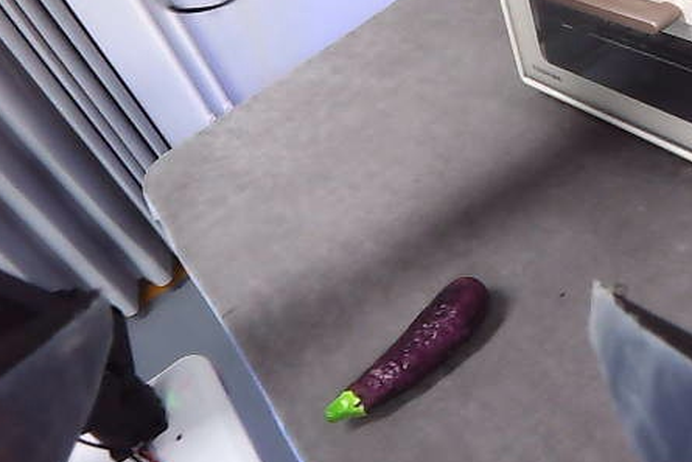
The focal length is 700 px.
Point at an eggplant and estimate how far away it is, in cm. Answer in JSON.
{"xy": [453, 315], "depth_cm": 57.7}
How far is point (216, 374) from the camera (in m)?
0.666
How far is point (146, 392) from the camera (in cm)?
63.3
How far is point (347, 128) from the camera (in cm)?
86.7
